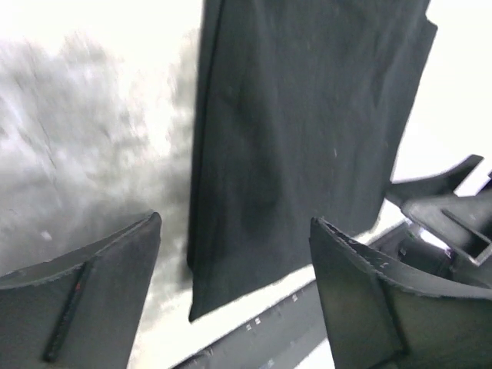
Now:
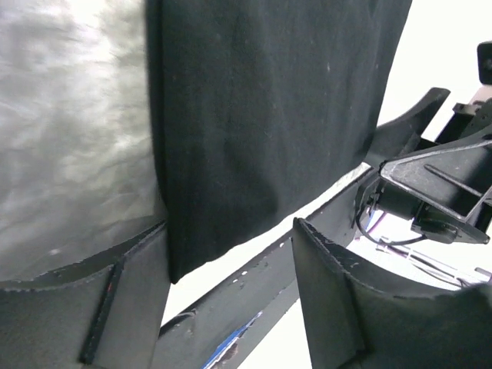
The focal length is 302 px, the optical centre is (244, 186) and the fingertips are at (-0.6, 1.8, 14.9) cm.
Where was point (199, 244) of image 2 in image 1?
[215, 291]
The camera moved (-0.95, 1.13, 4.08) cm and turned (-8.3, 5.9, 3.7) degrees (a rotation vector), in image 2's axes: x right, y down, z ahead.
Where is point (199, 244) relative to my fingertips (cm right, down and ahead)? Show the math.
In image 1: (215, 291)
Lens distortion: small
Corrected for the turn = (215, 291) rotated by (8.3, -5.9, -3.7) degrees = (190, 248)
Disparity in x = 190 − 199 = -9 px, too small to triangulate
Estimated depth ≈ 15.1 cm
Right of the camera = (x − centre x) × depth / focal length = (199 − 244) × 15.1 / 302 = -2.2 cm
Down from the camera = (y − centre y) × depth / focal length = (244 − 186) × 15.1 / 302 = 2.9 cm
Offset = (right, down, depth) − fingertips = (-2.2, 2.9, 15.1) − (-0.6, 1.8, 14.9) = (-1.6, 1.1, 0.2) cm
Would the fingertips close on that exact spot? yes
